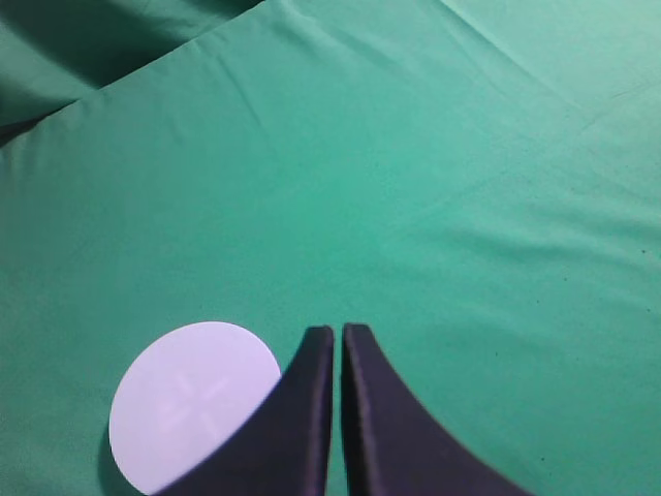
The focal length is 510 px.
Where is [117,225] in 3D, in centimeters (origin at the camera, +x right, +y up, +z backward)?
(-19.6, 0.5, -46.9)

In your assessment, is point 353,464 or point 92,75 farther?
point 92,75

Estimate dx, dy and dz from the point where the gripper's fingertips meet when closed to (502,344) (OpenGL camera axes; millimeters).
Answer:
(108, -41, -207)

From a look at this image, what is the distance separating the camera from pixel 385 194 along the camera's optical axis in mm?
413

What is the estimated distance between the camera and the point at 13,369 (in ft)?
1.344

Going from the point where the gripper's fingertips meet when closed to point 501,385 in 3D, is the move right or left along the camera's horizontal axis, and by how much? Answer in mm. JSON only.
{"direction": "right", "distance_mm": 103}

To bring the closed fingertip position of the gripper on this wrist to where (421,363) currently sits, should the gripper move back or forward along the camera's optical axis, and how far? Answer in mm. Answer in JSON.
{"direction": "forward", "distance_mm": 213}

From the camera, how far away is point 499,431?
0.301 metres

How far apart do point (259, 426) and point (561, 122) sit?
40.2 centimetres

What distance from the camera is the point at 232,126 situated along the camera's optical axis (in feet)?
1.652

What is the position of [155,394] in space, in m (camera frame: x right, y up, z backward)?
(-0.122, -0.113, -0.356)

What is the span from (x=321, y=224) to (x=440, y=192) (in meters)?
0.098

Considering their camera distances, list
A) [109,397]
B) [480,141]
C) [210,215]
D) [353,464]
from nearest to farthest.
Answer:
[353,464] < [109,397] < [480,141] < [210,215]

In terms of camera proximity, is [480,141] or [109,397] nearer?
[109,397]

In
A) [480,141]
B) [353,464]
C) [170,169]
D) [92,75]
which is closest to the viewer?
[353,464]

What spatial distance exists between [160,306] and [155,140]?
0.195 meters

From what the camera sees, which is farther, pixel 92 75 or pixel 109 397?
pixel 92 75

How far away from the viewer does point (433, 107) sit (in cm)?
45.0

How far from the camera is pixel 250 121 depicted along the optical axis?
501 millimetres

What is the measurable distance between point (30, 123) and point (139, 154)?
17.5 cm

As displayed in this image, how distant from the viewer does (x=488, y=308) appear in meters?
0.342

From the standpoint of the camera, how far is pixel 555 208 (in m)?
0.369

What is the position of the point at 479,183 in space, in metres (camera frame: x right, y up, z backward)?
(0.116, 0.037, -0.396)

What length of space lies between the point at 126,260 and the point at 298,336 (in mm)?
180

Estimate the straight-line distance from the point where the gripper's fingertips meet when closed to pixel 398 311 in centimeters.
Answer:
24.2

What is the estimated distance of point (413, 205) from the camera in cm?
40.1

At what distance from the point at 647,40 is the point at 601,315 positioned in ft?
0.847
